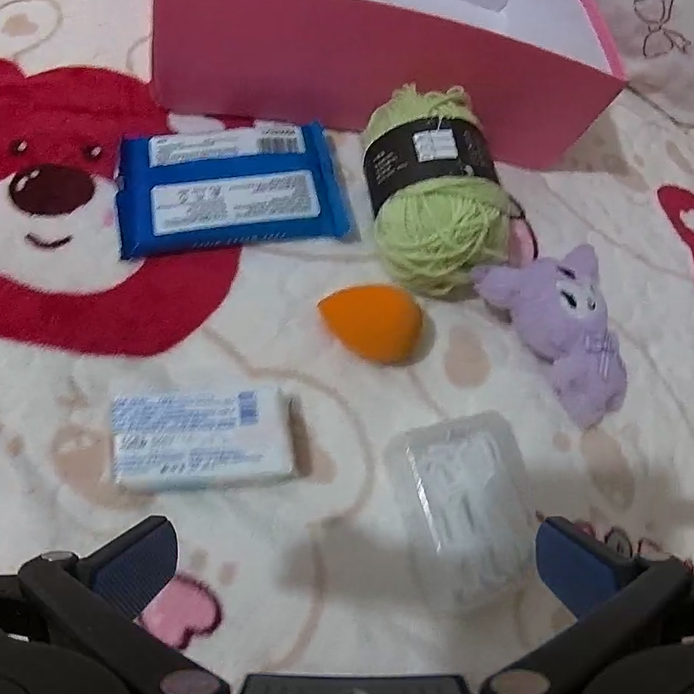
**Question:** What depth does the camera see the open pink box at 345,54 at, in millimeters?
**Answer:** About 275mm from the camera.

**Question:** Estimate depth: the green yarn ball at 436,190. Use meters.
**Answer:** That's 0.266m.

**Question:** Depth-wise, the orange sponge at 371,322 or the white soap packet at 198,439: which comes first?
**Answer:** The white soap packet is closer to the camera.

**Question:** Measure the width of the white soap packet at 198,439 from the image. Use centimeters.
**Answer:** I'd put it at 4.3cm.

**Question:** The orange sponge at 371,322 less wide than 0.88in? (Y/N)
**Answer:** N

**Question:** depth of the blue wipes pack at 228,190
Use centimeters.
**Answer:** That's 29.0cm.

